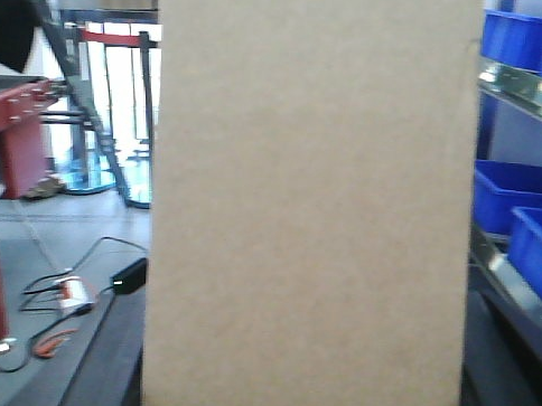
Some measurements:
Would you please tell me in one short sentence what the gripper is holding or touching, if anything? A large, plain tan object fills the view right in front of the camera, but I can't see whether the gripper is touching it.
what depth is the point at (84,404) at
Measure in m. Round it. 0.08
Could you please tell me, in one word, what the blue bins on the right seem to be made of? Plastic
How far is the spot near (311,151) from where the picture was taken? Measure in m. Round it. 0.08
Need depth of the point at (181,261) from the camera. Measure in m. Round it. 0.08
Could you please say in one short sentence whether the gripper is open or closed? I can't tell whether the gripper is open or closed, because its fingers aren't clearly visible.
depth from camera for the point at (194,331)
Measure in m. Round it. 0.08
